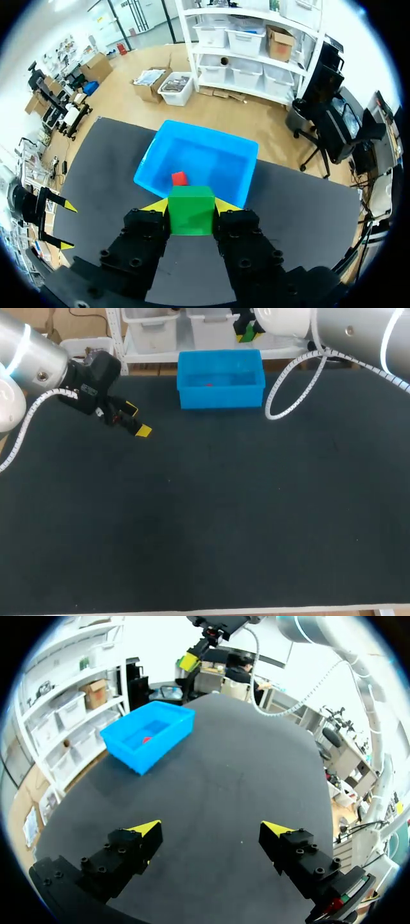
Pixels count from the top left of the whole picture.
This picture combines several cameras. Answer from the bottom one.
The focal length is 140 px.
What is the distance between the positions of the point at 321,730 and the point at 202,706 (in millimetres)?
2506

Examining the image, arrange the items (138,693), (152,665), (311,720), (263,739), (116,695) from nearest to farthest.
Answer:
(263,739)
(116,695)
(138,693)
(152,665)
(311,720)

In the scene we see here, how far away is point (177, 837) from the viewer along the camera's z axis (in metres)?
0.20

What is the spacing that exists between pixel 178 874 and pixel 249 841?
138mm

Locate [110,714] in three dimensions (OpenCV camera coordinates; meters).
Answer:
(-1.158, -0.675, 1.134)

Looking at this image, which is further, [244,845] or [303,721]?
[303,721]

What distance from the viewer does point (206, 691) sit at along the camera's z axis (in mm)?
2558

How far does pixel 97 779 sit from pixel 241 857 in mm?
353

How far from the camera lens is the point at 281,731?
54.9 centimetres

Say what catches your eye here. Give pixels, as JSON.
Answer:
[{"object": "box", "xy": [149, 734]}]

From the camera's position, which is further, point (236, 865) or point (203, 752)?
point (203, 752)

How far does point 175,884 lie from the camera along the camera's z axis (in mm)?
150

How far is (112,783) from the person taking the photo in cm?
24.5

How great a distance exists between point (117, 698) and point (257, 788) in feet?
4.83

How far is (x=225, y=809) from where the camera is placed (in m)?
0.26

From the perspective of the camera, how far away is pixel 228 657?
2000 mm

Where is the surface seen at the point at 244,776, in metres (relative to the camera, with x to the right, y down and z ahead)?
(0.080, 0.007, 0.323)

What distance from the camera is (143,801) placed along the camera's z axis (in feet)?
0.77
